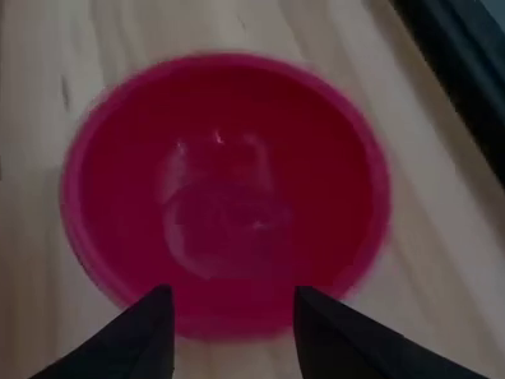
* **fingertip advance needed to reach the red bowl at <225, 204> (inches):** 3.2
